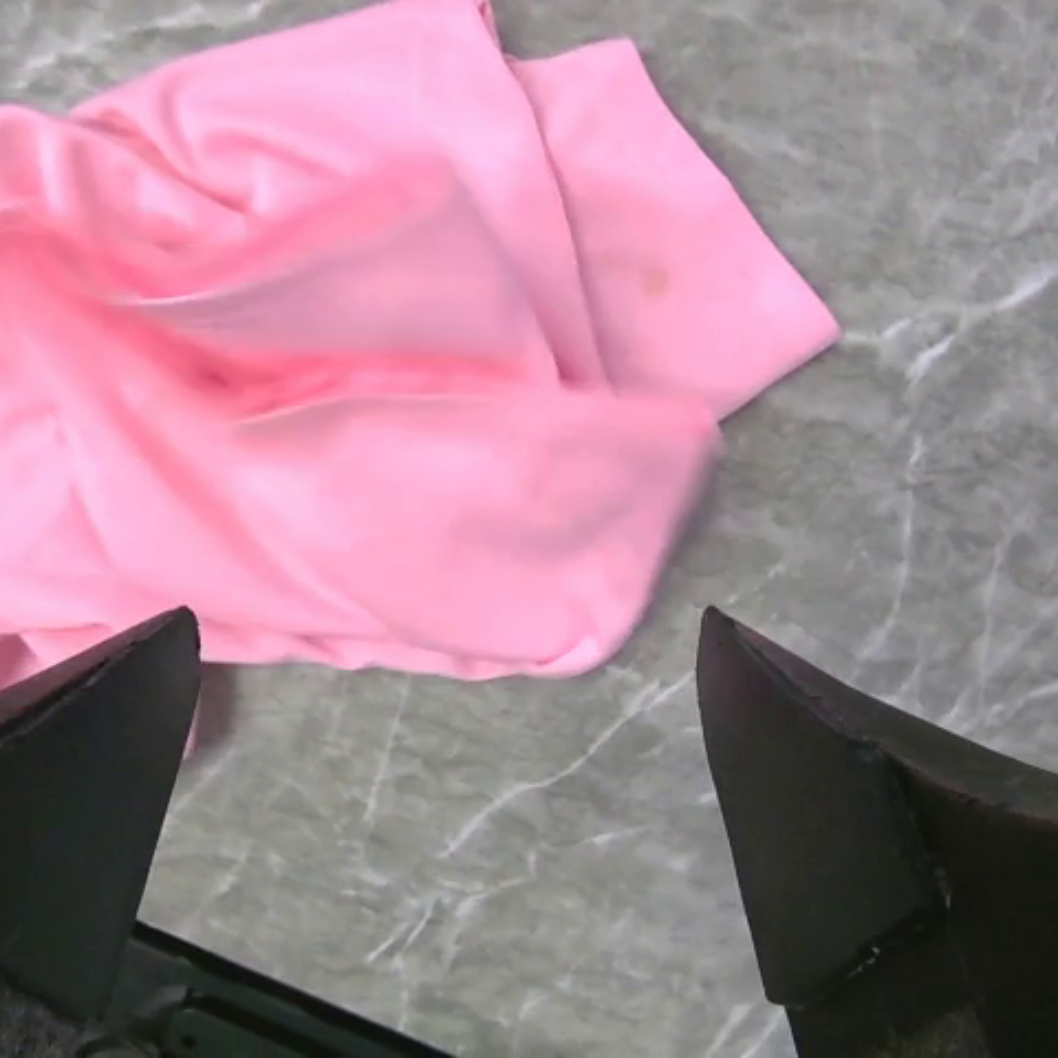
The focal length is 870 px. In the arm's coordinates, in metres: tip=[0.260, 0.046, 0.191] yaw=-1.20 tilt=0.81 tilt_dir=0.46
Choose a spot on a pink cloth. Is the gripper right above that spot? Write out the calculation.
Pink cloth: at (340, 340)
Spot straight below the gripper: (506, 544)
Offset right in the image: about -0.058 m
Offset up in the image: about 0.072 m
Image right, in the arm's axes = (cos(yaw), sin(yaw)) = (cos(-1.20), sin(-1.20)) = (0.362, -0.932)
Image up, in the arm's axes = (-sin(yaw), cos(yaw)) = (0.932, 0.362)
Move = offset right * image right + offset up * image up = -0.058 * (0.362, -0.932) + 0.072 * (0.932, 0.362) = (0.046, 0.080) m
Target = tip + move = (0.260, 0.046) + (0.046, 0.080) = (0.306, 0.126) m
Distance to move = sqrt(0.046^2 + 0.080^2) = 0.092 m
Lined up (within 0.02 m)? 0.092 >= 0.02, so no
